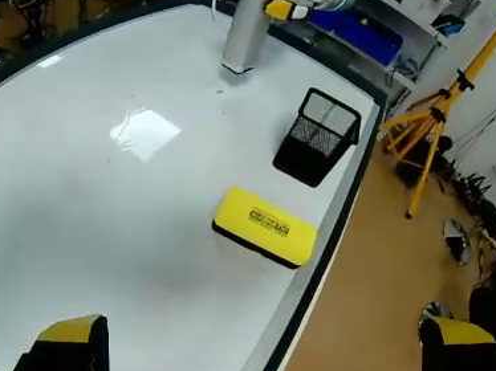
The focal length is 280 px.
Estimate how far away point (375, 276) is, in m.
1.322
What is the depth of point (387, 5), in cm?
162.3
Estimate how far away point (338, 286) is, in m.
1.219
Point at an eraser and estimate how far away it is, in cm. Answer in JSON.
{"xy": [263, 228], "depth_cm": 29.2}
